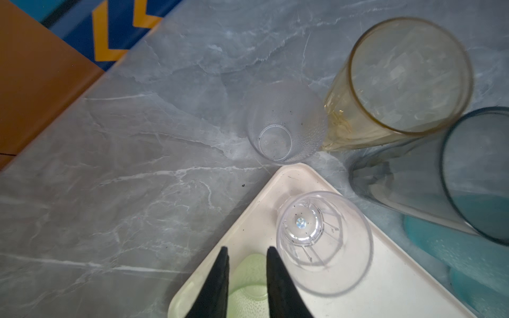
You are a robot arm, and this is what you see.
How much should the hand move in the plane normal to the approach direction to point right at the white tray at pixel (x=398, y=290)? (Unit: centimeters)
19.5 centimeters to the right, 16.0 centimeters down

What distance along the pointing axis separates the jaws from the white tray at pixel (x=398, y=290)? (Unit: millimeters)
~68 millimeters

